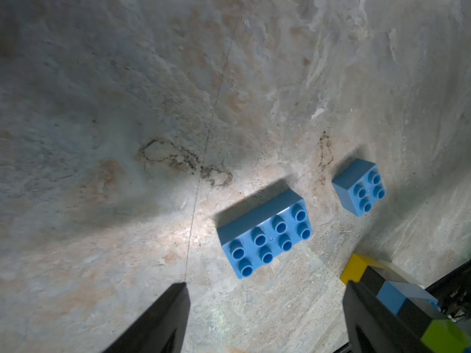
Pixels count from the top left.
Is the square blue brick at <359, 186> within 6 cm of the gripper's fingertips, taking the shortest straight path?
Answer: no
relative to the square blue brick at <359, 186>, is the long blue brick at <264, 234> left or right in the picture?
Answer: left
